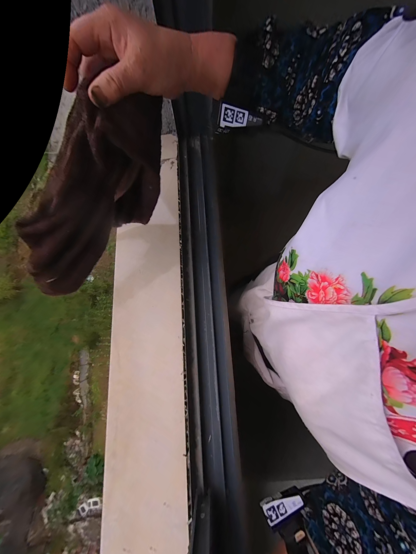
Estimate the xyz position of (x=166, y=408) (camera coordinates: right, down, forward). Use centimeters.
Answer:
(-7.2, 22.8, 35.3)

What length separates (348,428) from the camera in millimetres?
179

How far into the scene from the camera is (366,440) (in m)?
0.168

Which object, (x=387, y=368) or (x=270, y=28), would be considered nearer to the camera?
(x=387, y=368)

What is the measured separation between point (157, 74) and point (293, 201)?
0.455 meters

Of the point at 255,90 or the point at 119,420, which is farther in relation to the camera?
the point at 119,420

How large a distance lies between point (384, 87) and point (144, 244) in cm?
39.7

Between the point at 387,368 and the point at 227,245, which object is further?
the point at 227,245

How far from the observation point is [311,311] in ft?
0.669

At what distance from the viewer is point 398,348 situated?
15.0 centimetres

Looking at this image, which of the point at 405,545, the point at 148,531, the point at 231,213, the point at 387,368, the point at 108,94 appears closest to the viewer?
the point at 387,368

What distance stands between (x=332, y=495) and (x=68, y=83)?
24.79 inches

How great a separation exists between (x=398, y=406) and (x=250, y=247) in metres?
0.568

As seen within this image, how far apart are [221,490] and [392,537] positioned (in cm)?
21.5

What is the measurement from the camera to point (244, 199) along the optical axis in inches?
23.96

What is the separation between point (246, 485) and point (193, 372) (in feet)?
1.055

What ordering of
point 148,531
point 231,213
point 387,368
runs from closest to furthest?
1. point 387,368
2. point 148,531
3. point 231,213

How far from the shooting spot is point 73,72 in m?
0.218

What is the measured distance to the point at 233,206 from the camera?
626mm

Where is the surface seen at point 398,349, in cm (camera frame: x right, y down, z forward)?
(14.0, 5.3, 15.0)

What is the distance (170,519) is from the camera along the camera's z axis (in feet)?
1.030

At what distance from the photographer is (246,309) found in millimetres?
464

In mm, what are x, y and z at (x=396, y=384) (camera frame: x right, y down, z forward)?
(136, 78, 147)
